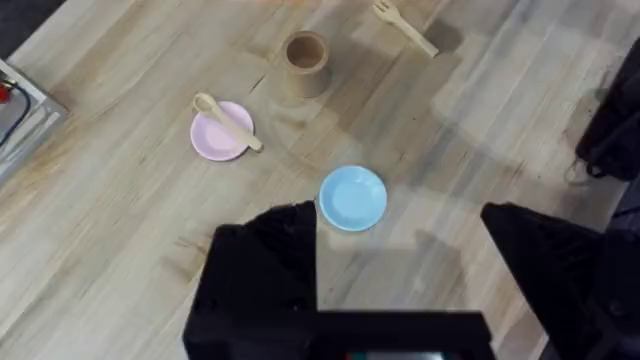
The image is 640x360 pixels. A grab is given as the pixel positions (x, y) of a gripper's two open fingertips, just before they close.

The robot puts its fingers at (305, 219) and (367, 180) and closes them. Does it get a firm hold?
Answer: No

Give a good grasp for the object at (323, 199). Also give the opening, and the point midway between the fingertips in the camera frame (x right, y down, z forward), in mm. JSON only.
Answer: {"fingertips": [[315, 190], [388, 210]], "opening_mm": 90, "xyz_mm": [42, 20, 435]}

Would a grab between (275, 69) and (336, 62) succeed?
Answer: Yes

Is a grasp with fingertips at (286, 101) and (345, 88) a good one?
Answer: No

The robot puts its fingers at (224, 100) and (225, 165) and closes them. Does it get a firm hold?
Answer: Yes

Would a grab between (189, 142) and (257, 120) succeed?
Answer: Yes

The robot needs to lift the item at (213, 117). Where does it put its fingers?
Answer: [[191, 149], [251, 110]]

